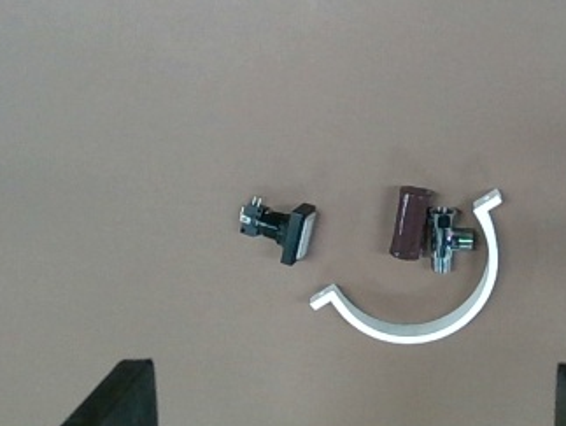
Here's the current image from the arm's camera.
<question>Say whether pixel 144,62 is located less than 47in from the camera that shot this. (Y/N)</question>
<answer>Y</answer>
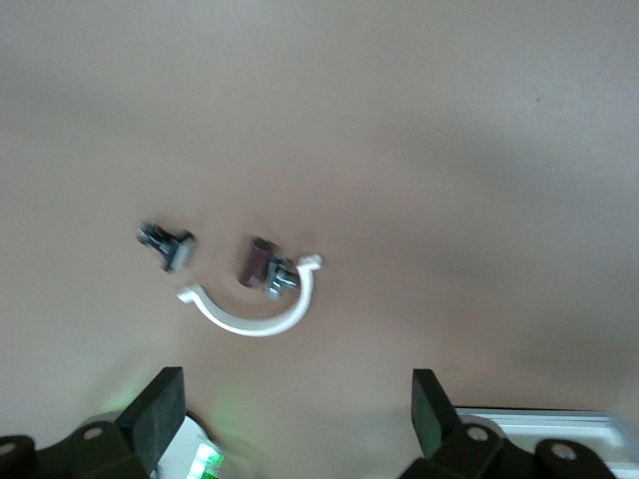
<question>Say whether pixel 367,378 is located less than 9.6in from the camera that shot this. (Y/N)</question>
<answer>N</answer>
